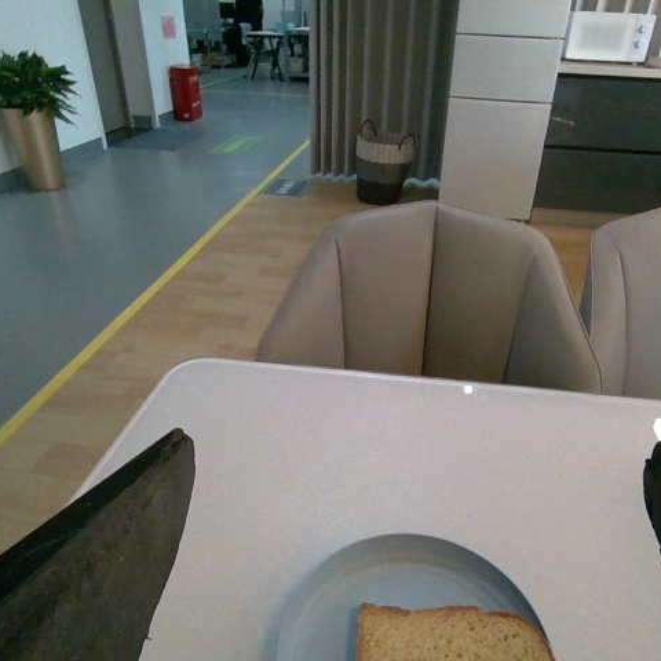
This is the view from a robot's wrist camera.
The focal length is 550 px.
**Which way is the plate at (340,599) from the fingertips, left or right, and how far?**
Left 30 millimeters

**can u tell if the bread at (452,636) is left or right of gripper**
Right

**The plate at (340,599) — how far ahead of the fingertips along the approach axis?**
204 millimeters

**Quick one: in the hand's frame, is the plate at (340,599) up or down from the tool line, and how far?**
Down 341 millimeters

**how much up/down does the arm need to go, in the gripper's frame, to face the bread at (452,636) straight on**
Down 316 millimeters

